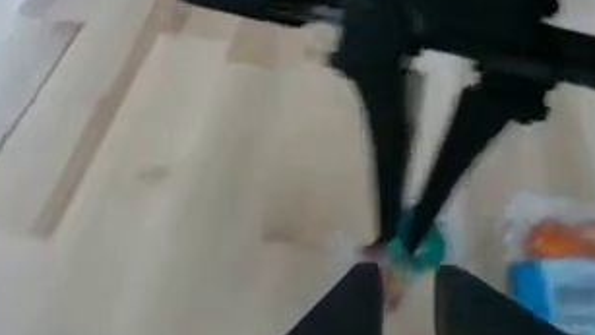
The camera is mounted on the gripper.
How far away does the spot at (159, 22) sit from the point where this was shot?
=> I'd say 0.388 m.
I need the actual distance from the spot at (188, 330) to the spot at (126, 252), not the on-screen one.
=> 0.047 m
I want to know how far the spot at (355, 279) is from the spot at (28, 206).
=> Estimated: 0.228 m.
